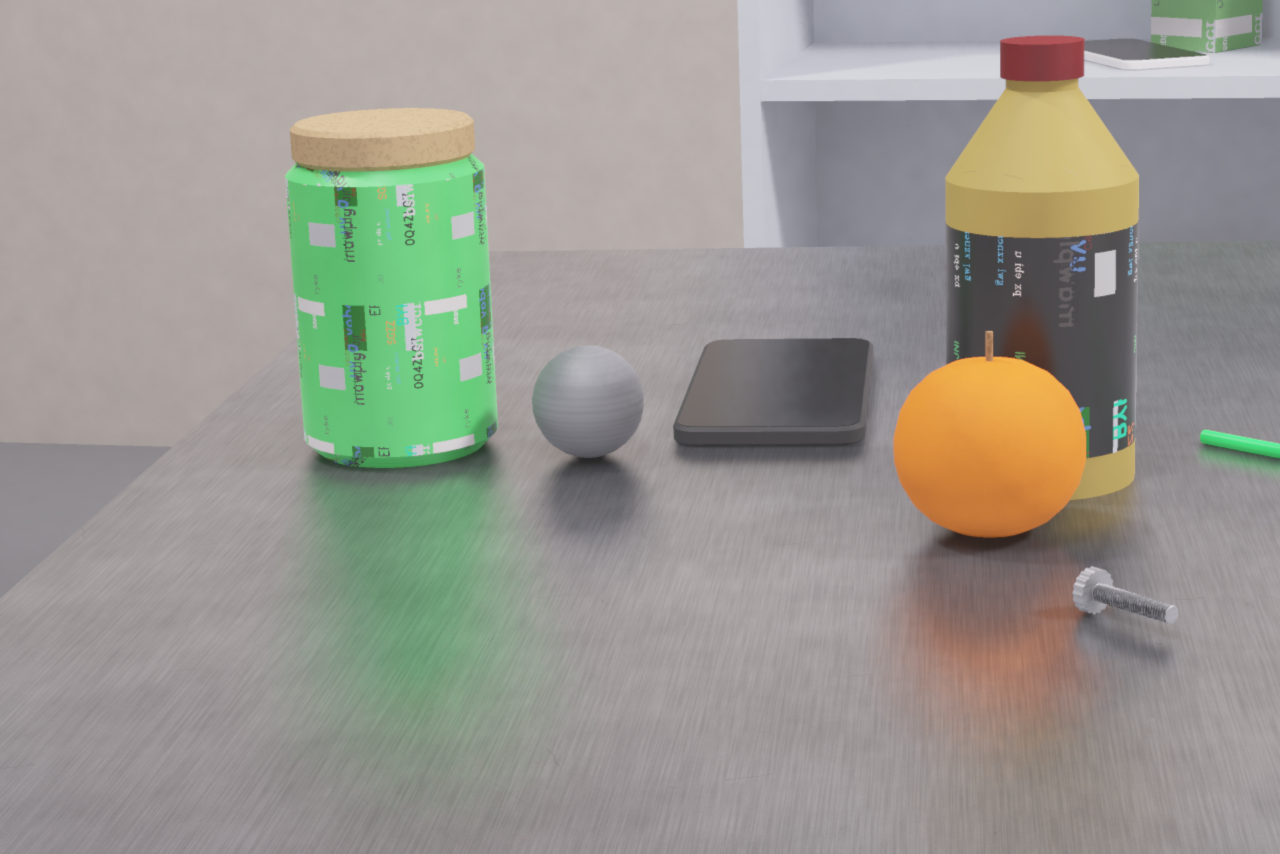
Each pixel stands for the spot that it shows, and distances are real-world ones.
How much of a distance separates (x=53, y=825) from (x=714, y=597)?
0.796 ft

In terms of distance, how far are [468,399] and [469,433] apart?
0.01 m

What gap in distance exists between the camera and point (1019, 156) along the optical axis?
0.87 m

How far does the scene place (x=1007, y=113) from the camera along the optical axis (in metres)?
0.88

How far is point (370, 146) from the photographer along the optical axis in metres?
0.93

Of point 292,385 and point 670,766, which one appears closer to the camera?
point 670,766

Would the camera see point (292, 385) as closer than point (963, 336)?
No

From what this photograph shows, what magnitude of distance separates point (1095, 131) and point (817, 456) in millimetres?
171

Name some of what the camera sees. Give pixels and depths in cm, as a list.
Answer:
- phone [778,393]: 102.7 cm
- bottle [1050,248]: 86.8 cm

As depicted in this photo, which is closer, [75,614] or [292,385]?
[75,614]

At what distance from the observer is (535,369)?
1120mm

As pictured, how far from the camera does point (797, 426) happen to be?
3.198 ft

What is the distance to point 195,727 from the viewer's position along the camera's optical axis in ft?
2.32

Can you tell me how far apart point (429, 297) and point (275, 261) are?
360.8 cm

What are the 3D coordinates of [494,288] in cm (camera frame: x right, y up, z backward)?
(-7.7, 7.3, -130.2)

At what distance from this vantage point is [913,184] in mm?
2264

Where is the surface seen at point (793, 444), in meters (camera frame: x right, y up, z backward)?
(0.061, -0.007, -0.975)

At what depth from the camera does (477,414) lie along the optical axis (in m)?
0.97
